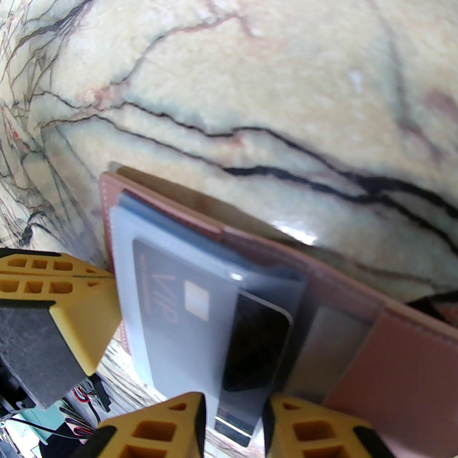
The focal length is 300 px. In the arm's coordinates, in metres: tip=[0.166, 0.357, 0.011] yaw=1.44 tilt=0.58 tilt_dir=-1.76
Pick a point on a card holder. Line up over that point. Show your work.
Card holder: pixel (432, 387)
Going straight down, the gripper lands at: (244, 380)
Gap right in the picture ~ 0.055 m
Gap up in the picture ~ 0.022 m (measured parallel to the ground, though from here the point appears below the landing spot)
Picture right, in the arm's axes = (cos(yaw), sin(yaw)) = (cos(1.44), sin(1.44)) = (0.130, 0.991)
Picture up, in the arm's axes = (-sin(yaw), cos(yaw)) = (-0.991, 0.130)
Move = gap right * picture right + gap up * picture up = 0.055 * (0.130, 0.991) + 0.022 * (-0.991, 0.130) = (-0.015, 0.057) m
Target = tip + move = (0.166, 0.357) + (-0.015, 0.057) = (0.151, 0.414) m
Length of the move = sqrt((-0.015)**2 + 0.057**2) = 0.059 m
Already lined up (within 0.02 m)? 0.059 >= 0.02, so no
